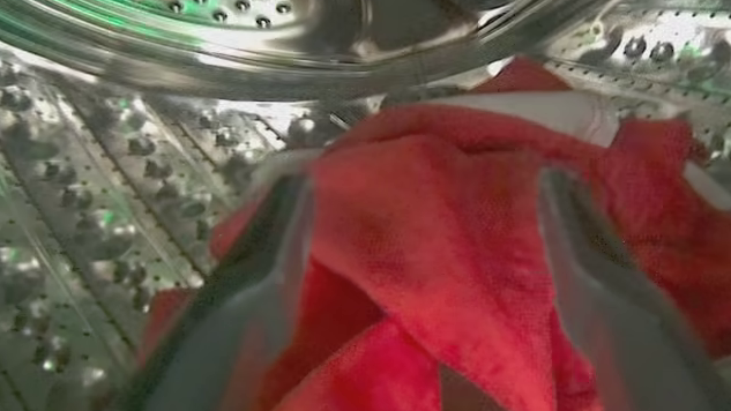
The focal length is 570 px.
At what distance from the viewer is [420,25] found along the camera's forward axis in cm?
37.0

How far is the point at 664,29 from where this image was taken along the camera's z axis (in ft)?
0.983

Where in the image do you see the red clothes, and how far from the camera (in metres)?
(441, 297), 0.144 metres

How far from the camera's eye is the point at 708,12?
285mm

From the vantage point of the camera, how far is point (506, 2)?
0.354 m

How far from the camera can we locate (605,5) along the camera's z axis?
327 millimetres

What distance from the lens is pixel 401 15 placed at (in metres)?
0.365

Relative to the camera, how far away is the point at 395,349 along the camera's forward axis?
15.4 cm

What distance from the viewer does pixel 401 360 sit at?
15.3 centimetres
